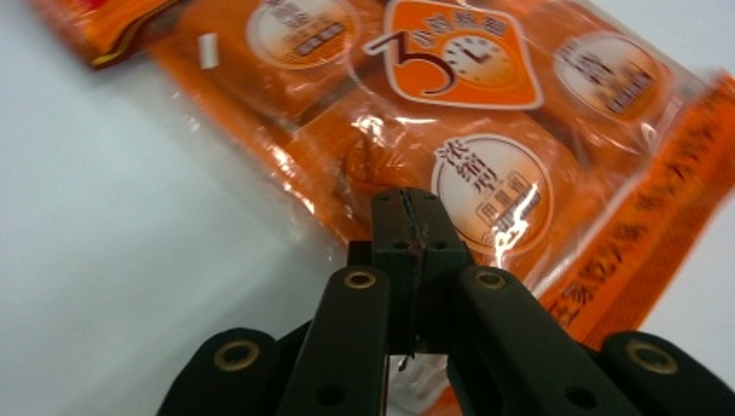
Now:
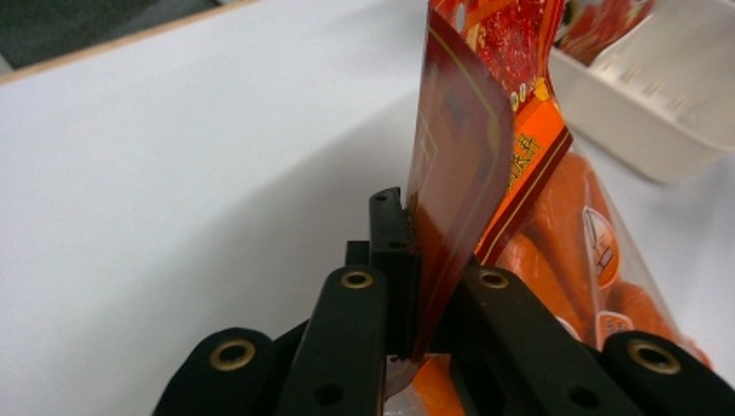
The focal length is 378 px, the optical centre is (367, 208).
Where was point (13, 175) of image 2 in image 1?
out of view
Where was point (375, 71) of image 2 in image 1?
out of view
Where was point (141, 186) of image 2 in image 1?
out of view
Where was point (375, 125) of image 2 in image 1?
out of view
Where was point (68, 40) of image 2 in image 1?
out of view
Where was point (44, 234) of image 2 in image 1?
out of view
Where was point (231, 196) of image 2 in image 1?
out of view
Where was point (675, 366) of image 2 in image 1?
on the gripper
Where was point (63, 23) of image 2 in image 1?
out of view
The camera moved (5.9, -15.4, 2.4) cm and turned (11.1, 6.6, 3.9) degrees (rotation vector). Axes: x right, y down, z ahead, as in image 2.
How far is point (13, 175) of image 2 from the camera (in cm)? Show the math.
In image 1: out of view, so can't triangulate
Depth ≈ 20.5 cm
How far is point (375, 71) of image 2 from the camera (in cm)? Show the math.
In image 1: out of view, so can't triangulate
Depth ≈ 31.6 cm
